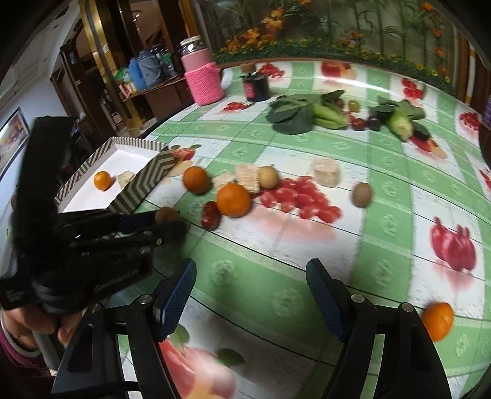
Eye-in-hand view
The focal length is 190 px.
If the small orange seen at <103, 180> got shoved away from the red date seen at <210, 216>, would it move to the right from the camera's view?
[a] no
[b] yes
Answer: a
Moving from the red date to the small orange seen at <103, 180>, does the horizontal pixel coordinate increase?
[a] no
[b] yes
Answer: a
